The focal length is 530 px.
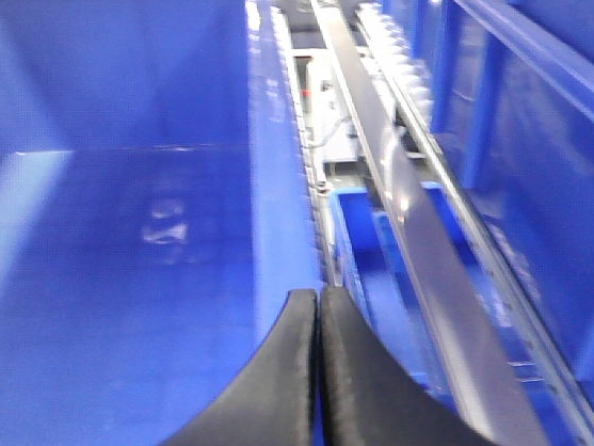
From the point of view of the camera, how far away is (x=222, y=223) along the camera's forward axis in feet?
1.440

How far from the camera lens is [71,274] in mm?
397

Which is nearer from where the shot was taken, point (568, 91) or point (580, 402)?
point (568, 91)

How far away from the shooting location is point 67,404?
0.309 meters

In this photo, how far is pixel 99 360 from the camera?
33.3 centimetres

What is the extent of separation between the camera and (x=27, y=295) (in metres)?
0.381

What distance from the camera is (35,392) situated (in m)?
0.316

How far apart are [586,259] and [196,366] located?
0.769 ft

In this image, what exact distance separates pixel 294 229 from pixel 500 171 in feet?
0.935

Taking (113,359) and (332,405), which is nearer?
(332,405)

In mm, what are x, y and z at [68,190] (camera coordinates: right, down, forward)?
(-204, -30, 484)

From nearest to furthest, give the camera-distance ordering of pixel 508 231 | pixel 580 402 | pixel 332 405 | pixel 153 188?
pixel 332 405 < pixel 580 402 < pixel 508 231 < pixel 153 188

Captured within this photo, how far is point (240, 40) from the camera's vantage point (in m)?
0.475

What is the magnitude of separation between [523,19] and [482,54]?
64 mm

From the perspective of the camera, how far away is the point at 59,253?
0.416 metres

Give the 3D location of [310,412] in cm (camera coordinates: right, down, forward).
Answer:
(0.2, 2.7, 7.8)

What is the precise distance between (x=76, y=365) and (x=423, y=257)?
240 millimetres

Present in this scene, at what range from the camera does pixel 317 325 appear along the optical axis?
3.99 inches

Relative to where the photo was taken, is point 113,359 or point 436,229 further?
point 436,229

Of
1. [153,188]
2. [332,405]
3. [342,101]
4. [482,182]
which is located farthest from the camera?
[342,101]

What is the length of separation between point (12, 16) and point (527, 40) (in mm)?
411

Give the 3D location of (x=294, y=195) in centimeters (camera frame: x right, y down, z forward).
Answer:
(-0.1, -1.0, 18.5)

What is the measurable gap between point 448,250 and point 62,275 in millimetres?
292
